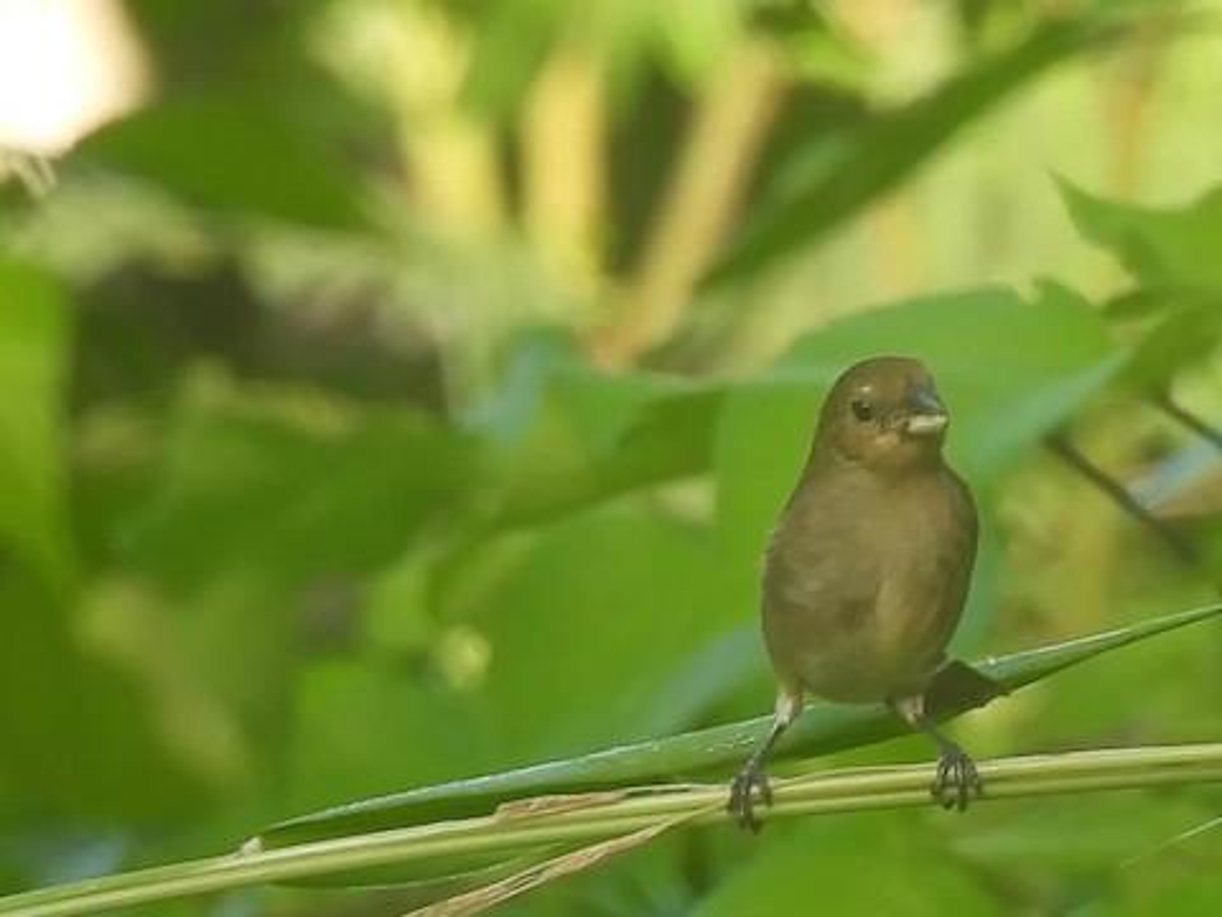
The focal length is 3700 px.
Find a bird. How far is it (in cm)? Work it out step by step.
Pixel: (871, 571)
Edge pixels: (759, 826), (887, 357)
Size in pixels = √((887 − 759)² + (826 − 357)²) = 486 px
Physical size ≈ 8.8 cm
Distance from the camera = focal length × physical size / size in pixels = 3700 × 8.8 / 486 = 67.0 cm
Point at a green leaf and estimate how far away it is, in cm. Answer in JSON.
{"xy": [693, 750], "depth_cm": 60.6}
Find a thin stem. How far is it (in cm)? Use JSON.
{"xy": [1154, 528], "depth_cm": 79.9}
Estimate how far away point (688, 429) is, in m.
0.799
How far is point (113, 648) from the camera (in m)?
1.069
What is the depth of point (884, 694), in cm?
68.2
